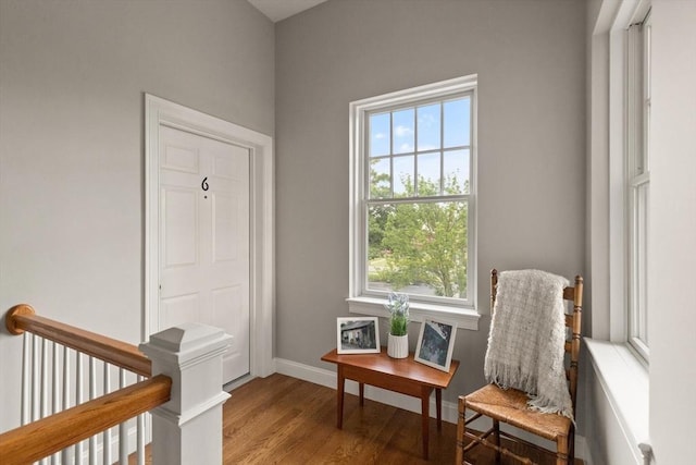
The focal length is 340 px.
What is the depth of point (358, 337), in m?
2.346
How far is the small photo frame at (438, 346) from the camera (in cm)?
209.4
